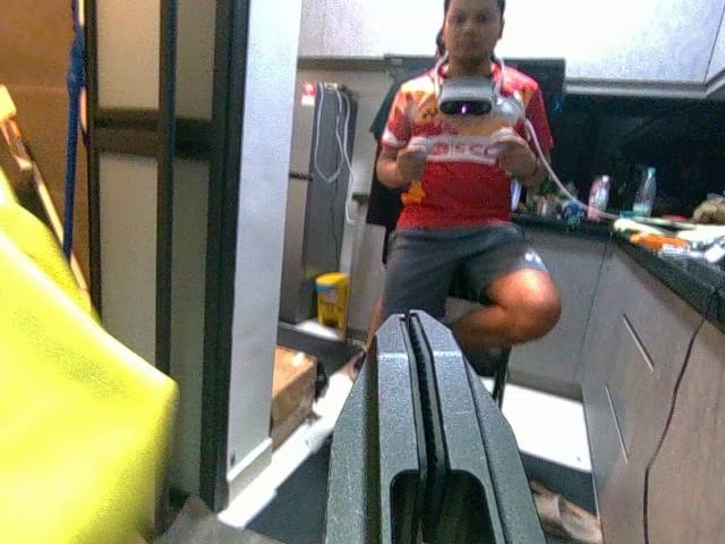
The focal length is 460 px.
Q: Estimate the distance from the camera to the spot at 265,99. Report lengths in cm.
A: 103.4 centimeters
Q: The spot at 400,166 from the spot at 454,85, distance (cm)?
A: 23.9 centimeters
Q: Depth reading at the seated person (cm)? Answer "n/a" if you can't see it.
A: 115.2 centimeters
